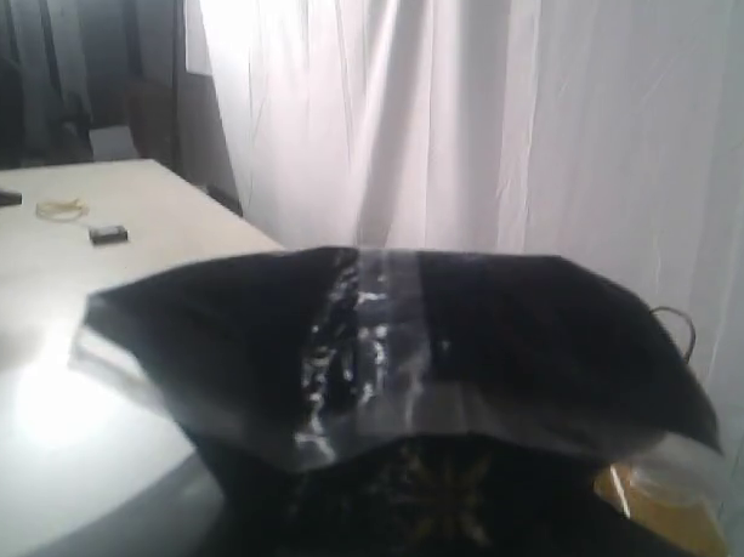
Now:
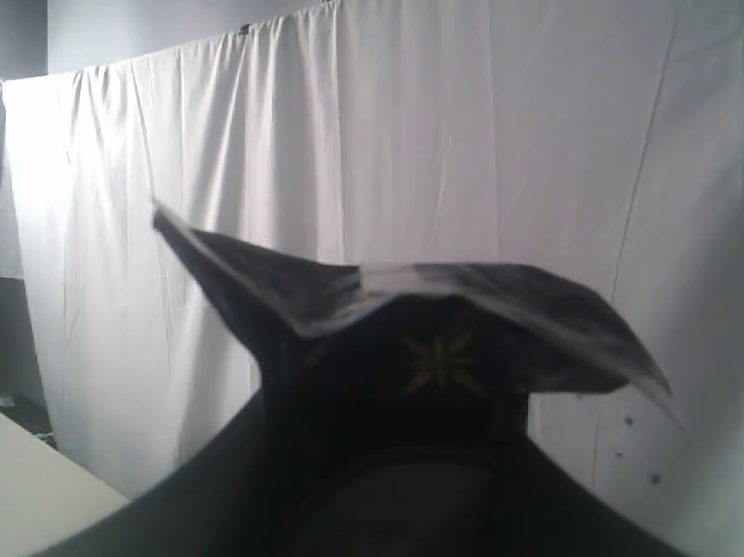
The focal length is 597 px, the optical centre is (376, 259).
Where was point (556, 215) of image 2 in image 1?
out of view
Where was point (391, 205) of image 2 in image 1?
out of view
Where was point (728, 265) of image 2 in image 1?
out of view
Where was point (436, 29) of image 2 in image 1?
out of view
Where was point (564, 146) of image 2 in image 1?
out of view
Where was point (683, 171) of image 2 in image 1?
out of view
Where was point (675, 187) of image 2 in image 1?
out of view
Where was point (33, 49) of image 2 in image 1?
out of view
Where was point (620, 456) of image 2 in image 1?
out of view
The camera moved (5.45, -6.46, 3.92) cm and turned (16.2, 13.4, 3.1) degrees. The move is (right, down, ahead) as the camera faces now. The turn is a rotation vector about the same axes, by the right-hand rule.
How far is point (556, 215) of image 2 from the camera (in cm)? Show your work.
Same point in image 1: out of view, so can't triangulate
Estimated depth ~ 61.7 cm
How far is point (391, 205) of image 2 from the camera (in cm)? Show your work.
Same point in image 1: out of view, so can't triangulate
Estimated depth ~ 75.5 cm
